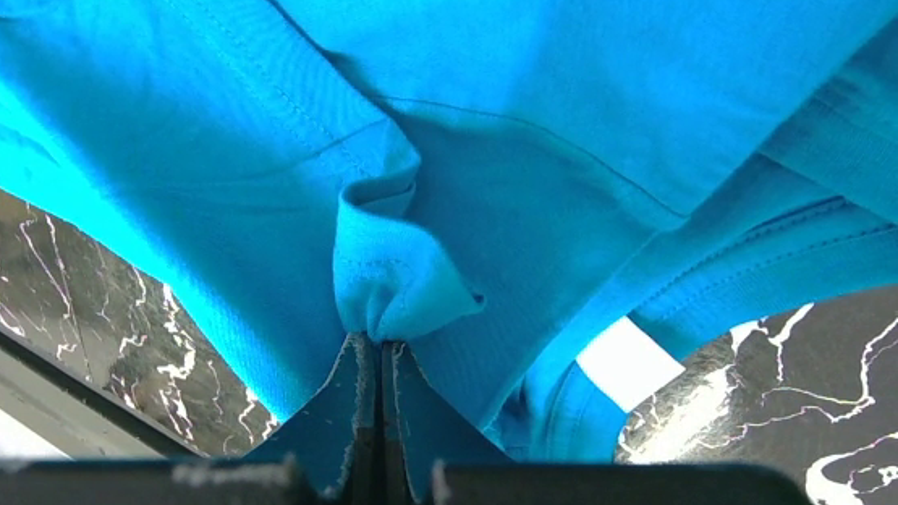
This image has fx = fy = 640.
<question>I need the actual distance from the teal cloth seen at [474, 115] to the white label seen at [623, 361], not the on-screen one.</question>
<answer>8.5 cm</answer>
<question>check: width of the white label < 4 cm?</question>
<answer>Yes</answer>
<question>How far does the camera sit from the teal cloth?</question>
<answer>15.3 cm</answer>
